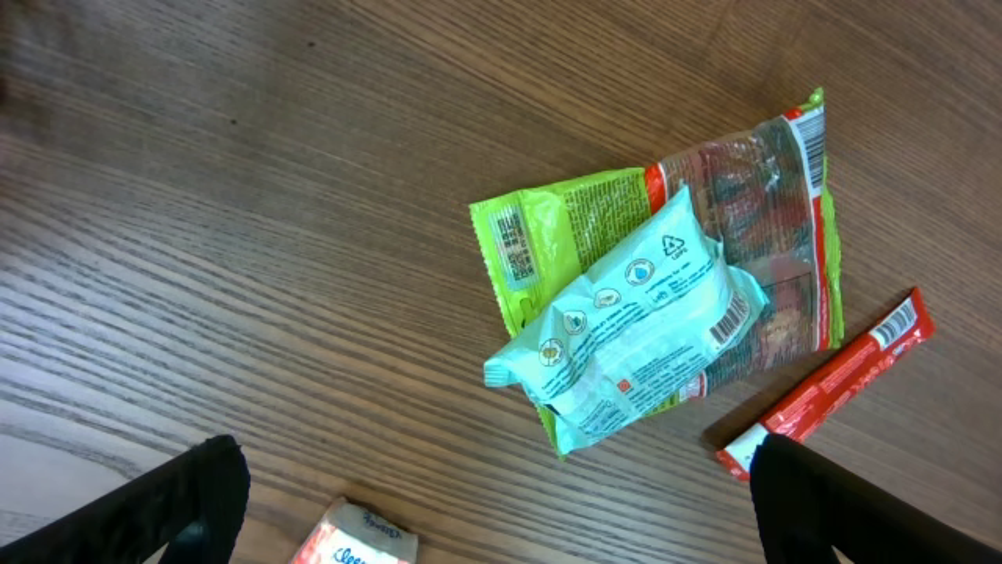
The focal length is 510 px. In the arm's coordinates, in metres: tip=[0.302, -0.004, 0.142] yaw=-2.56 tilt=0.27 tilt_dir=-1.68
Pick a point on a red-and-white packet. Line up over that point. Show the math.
Red-and-white packet: at (905, 328)
Going straight down, the gripper lands at: (445, 273)
Gap right in the picture ≈ 0.267 m
Gap up in the picture ≈ -0.040 m
Picture right, in the arm's axes = (cos(yaw), sin(yaw)) = (cos(-2.56), sin(-2.56)) = (-0.836, -0.549)
Picture up, in the arm's axes = (-sin(yaw), cos(yaw)) = (0.549, -0.836)
Move = gap right × picture right + gap up × picture up = 0.267 × (-0.836, -0.549) + (-0.040) × (0.549, -0.836) = (-0.245, -0.113) m
Goal = tip + move = (0.302, -0.004) + (-0.245, -0.113) = (0.057, -0.117) m
Distance to move = √((-0.245)² + (-0.113)²) = 0.270 m
Lined up already (within 0.02 m)? 0.270 ≥ 0.02, so no
